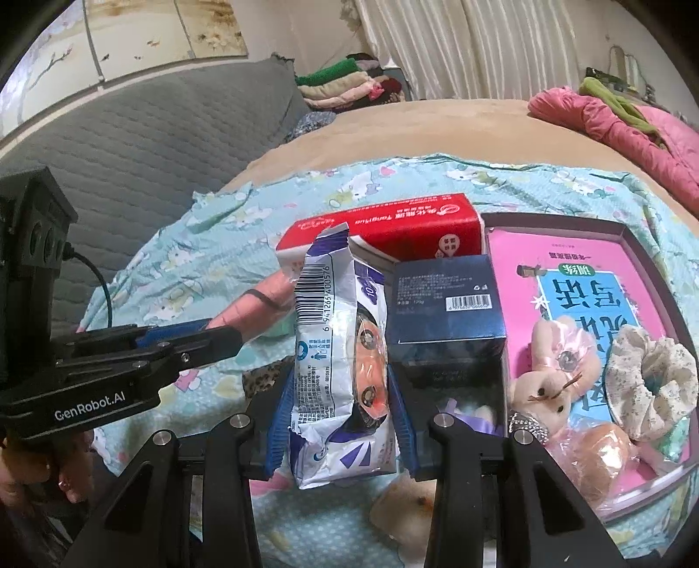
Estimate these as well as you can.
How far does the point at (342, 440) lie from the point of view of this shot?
3.6 inches
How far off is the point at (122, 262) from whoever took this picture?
19.8 inches
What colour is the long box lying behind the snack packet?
Mostly red
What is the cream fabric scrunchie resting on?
The scrunchie is resting on the pink book in the tray on the right.
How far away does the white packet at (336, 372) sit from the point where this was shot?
3.8 inches
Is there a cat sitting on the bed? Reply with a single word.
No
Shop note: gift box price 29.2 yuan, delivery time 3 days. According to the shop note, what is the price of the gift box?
The gift box costs 29.2 yuan.
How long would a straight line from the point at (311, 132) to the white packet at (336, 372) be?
51.7 inches
